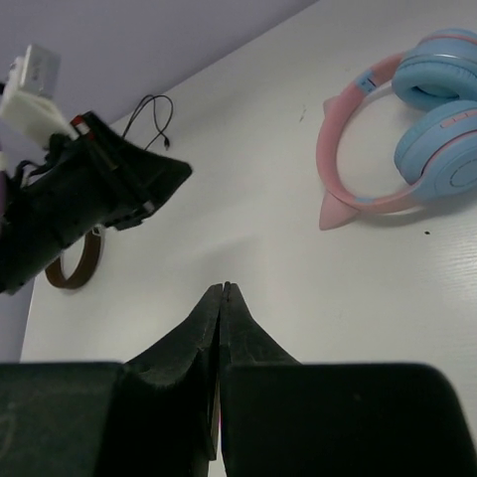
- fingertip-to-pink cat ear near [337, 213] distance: 0.316 m
